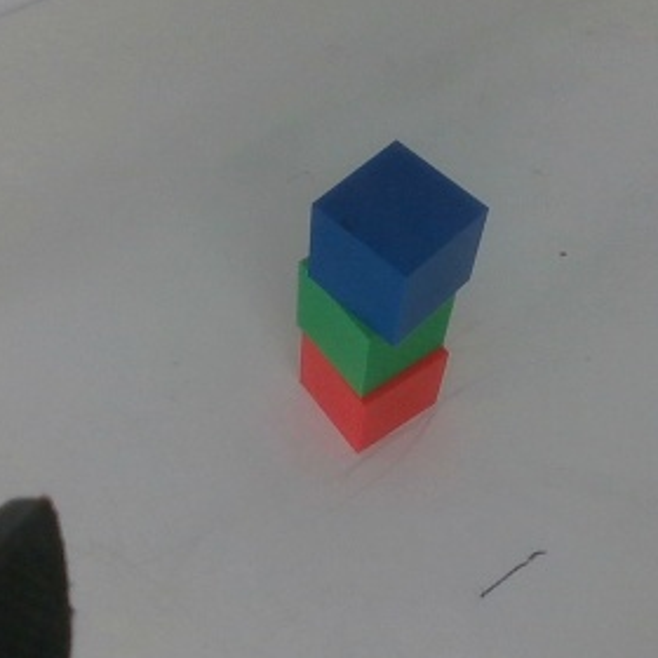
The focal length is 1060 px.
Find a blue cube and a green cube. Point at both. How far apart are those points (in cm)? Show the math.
Blue cube: at (395, 219), depth ≈ 41.8 cm
Green cube: at (358, 353), depth ≈ 45.9 cm
Gap across the image ≈ 5.7 cm
Depth gap = 45.9 - 41.8 = 4.1 cm
Total distance = √(gap across the image² + depth gap²) = √(5.7² + 4.1²) = 7.0 cm
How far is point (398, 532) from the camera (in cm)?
50.6
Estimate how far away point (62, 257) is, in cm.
59.1
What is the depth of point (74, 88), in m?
0.662
